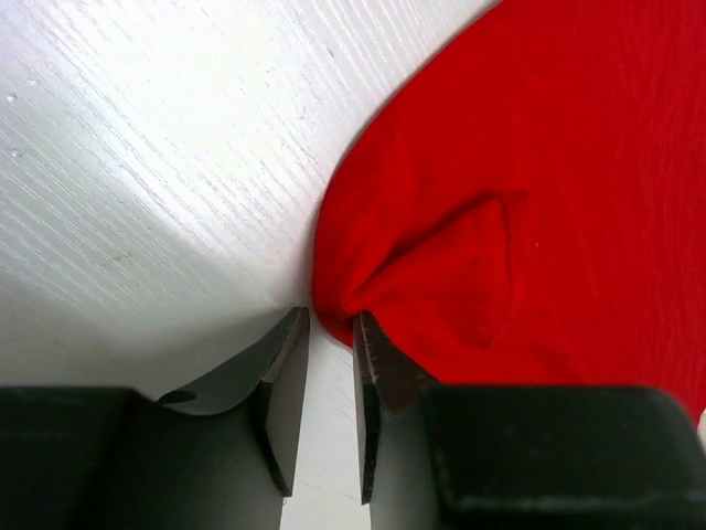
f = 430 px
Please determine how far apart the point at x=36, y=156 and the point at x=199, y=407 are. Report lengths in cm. 7.3 cm.
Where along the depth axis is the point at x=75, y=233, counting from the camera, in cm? 10.4 cm.
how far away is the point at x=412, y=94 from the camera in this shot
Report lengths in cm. 15.4 cm.
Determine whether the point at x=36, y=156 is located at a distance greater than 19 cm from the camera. No.
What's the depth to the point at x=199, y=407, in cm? 6.6 cm.
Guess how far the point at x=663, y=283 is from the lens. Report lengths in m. 0.347 m.
